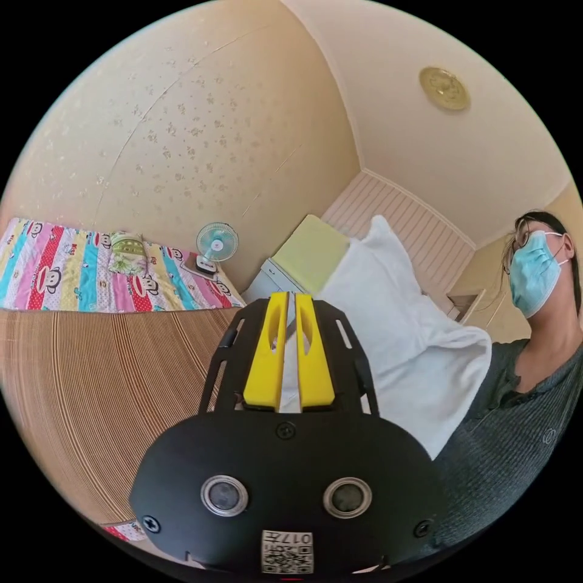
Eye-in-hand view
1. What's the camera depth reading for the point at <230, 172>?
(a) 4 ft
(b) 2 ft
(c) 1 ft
(a) 4 ft
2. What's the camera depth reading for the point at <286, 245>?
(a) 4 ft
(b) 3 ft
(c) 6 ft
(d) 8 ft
(d) 8 ft
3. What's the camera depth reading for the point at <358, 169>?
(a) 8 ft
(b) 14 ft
(a) 8 ft
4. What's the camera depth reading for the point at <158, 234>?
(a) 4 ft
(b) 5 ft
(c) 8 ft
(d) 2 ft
(a) 4 ft
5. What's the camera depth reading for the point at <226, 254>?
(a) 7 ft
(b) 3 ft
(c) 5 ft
(c) 5 ft
